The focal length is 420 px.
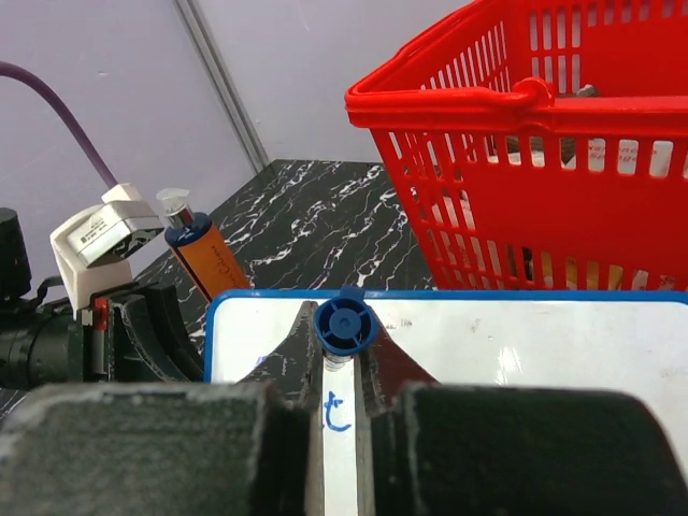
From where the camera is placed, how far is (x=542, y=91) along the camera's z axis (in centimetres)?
22.8

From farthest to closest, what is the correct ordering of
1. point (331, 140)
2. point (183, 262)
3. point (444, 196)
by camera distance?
point (331, 140) > point (183, 262) > point (444, 196)

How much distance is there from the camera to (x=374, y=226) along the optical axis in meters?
0.605

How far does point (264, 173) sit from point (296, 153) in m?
0.076

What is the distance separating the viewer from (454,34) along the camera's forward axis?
406mm

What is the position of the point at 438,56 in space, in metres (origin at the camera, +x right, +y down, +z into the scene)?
(0.084, -0.193, 0.392)

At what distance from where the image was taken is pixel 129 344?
26.1cm

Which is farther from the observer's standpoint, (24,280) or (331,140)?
(331,140)

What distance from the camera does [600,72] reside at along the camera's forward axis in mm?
460

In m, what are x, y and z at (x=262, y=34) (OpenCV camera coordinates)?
(-0.142, -0.379, 0.695)

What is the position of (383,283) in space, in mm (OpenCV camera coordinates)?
(43, 25, 511)

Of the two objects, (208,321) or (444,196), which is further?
(444,196)

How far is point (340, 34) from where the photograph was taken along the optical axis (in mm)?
623

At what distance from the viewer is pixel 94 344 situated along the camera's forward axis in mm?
258

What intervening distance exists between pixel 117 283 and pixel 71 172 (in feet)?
1.499

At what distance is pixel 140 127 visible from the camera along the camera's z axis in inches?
27.61

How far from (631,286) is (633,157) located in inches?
3.88

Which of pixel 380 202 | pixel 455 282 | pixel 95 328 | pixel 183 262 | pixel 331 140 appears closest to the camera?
pixel 95 328

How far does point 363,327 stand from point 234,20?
768 millimetres

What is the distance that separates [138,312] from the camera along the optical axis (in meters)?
0.263

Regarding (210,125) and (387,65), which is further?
(210,125)

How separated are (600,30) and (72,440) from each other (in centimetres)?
56.1

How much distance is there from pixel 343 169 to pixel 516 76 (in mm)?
346
